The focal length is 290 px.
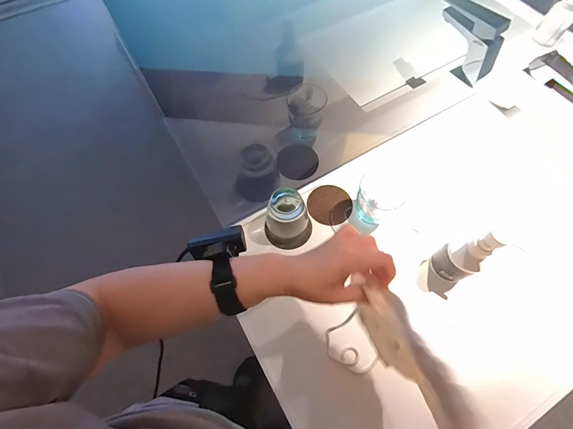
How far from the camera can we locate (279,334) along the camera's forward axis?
0.533m

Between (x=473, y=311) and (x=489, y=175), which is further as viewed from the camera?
(x=489, y=175)

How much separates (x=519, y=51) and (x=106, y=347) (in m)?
1.130

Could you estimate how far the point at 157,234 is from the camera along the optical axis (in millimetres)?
626

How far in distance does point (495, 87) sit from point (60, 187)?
3.203ft

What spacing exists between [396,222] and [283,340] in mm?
320

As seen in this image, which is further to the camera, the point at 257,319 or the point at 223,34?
the point at 223,34

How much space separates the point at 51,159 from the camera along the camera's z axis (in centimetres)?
37.2

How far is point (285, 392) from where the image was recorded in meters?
0.492

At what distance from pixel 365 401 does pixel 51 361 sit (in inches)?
17.37

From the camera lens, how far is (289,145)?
2.306 feet

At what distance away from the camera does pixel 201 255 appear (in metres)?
0.364

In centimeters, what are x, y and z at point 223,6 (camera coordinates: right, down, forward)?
(-14.5, -47.6, 67.5)

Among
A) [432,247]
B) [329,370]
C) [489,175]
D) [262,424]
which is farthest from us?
[262,424]

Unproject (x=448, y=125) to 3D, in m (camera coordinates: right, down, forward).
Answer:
(0.389, -0.214, 0.708)

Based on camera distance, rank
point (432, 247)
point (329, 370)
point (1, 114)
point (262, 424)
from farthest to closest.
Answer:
point (262, 424) > point (432, 247) > point (329, 370) > point (1, 114)

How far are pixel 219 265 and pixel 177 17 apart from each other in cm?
53.3

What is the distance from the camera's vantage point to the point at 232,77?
683 millimetres

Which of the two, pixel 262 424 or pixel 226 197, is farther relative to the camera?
pixel 262 424

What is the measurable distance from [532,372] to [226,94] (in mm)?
810

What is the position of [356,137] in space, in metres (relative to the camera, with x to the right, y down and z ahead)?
(0.146, -0.160, 0.617)

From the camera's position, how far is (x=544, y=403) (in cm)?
46.7

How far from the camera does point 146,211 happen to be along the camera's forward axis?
0.571 m
